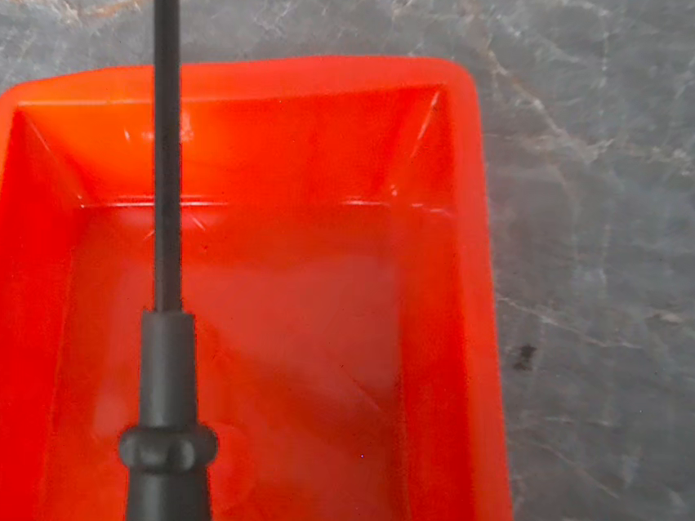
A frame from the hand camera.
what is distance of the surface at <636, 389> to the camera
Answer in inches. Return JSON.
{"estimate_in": 7.8}
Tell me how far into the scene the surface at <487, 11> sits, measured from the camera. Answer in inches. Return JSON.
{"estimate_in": 9.8}
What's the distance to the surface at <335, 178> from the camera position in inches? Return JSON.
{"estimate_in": 7.4}
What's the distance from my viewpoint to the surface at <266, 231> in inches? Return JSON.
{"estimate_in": 7.7}
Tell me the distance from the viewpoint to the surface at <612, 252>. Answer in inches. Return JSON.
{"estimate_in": 8.4}
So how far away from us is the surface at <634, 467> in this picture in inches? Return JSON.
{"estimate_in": 7.5}
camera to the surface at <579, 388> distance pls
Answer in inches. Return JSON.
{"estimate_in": 7.7}
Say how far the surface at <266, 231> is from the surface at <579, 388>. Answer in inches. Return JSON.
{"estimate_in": 4.2}
